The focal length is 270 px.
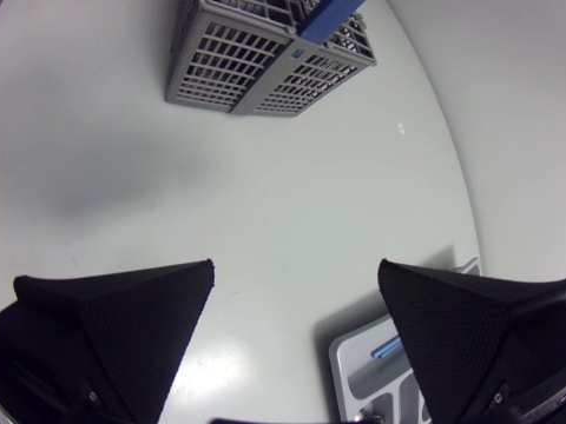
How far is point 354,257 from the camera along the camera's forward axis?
0.976 feet

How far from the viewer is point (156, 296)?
73 millimetres

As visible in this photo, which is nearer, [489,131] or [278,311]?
[278,311]

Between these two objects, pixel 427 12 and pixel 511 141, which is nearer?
pixel 511 141

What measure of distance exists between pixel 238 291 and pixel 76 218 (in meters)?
0.15

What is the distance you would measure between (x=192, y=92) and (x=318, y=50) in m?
0.11

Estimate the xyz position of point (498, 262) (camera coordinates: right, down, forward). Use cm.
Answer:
(54.4, 13.8, 51.4)

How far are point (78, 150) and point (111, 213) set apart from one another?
0.06m

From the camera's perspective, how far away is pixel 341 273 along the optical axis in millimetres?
283

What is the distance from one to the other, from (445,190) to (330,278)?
0.36 metres

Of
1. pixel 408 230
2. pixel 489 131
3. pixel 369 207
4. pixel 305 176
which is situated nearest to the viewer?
pixel 305 176

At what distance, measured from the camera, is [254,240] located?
0.775 ft

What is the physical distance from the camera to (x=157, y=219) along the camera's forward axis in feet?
0.64

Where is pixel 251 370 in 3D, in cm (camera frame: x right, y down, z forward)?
(-3.0, 14.2, 21.0)

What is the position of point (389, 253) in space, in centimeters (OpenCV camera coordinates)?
(14.1, 5.7, 33.4)

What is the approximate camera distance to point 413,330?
0.259ft

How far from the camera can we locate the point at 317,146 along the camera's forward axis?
298 millimetres

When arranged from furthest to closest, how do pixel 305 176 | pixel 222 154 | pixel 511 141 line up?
pixel 511 141
pixel 305 176
pixel 222 154

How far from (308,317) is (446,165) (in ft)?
1.50

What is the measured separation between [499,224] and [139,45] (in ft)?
2.51

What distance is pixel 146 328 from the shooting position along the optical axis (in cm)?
6.8

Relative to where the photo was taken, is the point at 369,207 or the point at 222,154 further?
the point at 369,207

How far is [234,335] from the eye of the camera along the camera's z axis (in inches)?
8.23
